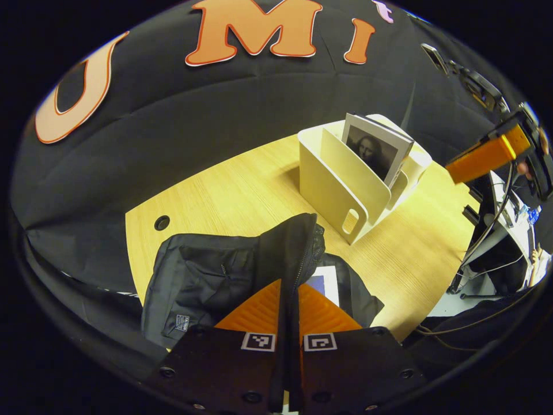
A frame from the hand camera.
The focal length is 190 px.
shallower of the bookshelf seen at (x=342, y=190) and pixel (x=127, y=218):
The bookshelf seen at (x=342, y=190)
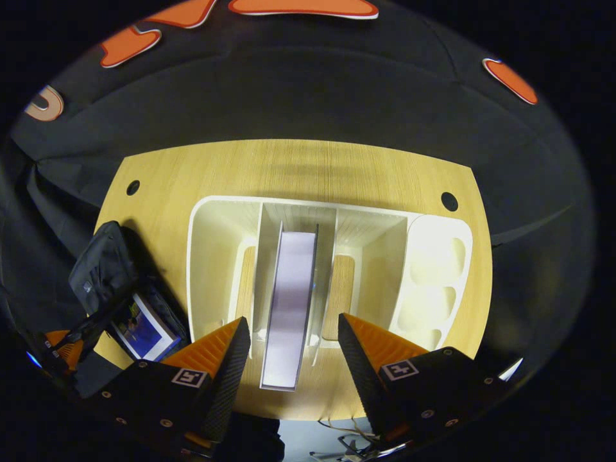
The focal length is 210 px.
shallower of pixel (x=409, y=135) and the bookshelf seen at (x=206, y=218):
The bookshelf seen at (x=206, y=218)
